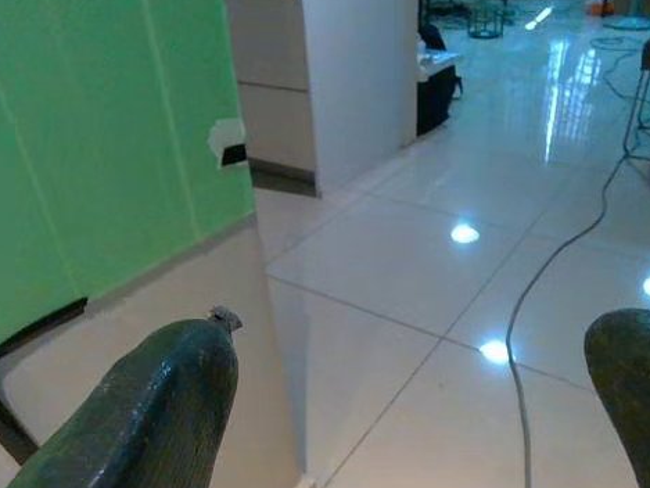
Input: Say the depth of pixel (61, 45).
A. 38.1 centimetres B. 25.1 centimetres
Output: A
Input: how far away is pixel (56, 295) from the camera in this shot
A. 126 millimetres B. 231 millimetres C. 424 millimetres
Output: C
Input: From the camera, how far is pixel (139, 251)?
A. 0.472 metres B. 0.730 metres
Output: A
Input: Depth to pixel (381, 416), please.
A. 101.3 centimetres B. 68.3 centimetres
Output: A
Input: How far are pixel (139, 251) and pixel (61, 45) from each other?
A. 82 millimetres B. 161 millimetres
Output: B
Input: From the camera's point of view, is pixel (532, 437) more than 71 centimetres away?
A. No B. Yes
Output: B
